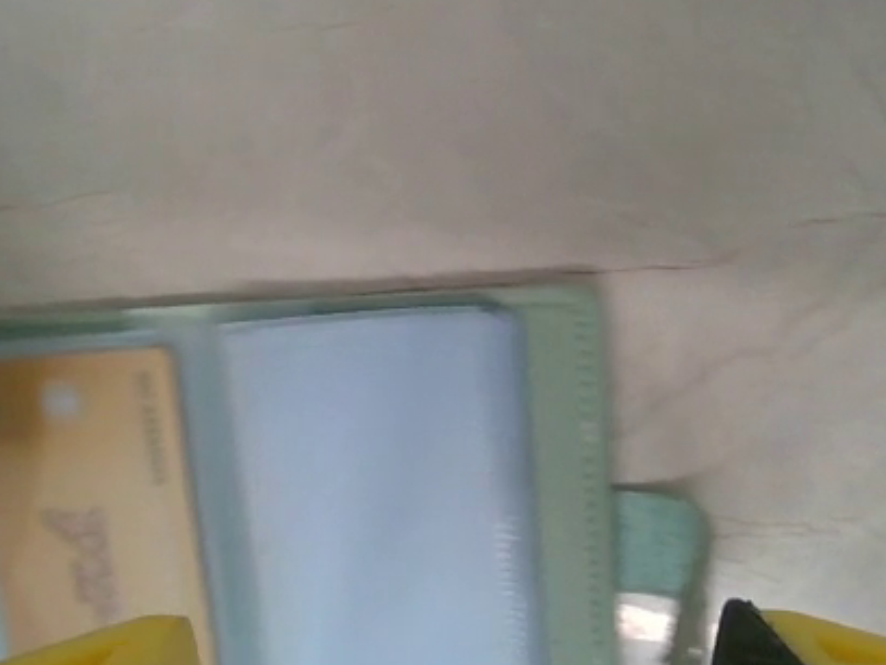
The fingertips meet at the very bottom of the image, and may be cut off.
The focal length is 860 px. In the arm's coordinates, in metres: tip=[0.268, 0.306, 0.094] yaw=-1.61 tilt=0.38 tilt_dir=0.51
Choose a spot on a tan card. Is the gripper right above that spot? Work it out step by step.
Tan card: at (90, 496)
Going straight down, the gripper lands at: (543, 455)
Offset right in the picture ≈ -0.103 m
Offset up in the picture ≈ -0.013 m
Picture right, in the arm's axes = (cos(yaw), sin(yaw)) = (cos(-1.61), sin(-1.61)) = (-0.039, -0.999)
Picture up, in the arm's axes = (-sin(yaw), cos(yaw)) = (0.999, -0.039)
Move = offset right × picture right + offset up × picture up = -0.103 × (-0.039, -0.999) + (-0.013) × (0.999, -0.039) = (-0.009, 0.103) m
Goal = tip + move = (0.268, 0.306) + (-0.009, 0.103) = (0.259, 0.409) m
Distance to move = √((-0.009)² + 0.103²) = 0.103 m
Lined up (within 0.02 m)? 0.103 ≥ 0.02, so no
